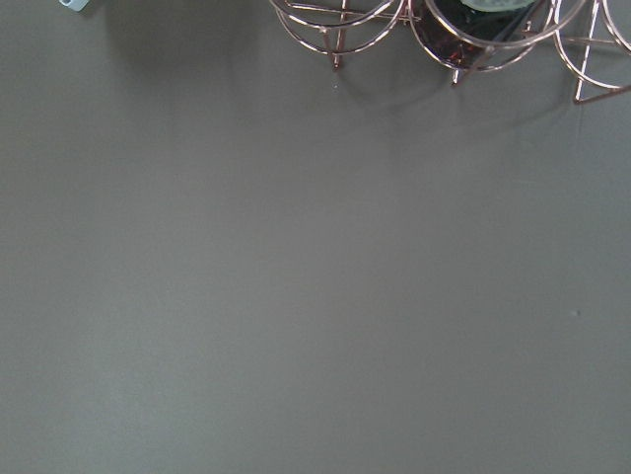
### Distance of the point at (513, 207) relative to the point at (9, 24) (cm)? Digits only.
44.0

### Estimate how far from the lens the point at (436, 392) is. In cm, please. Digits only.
38.7

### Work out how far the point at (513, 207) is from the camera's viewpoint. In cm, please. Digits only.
35.8

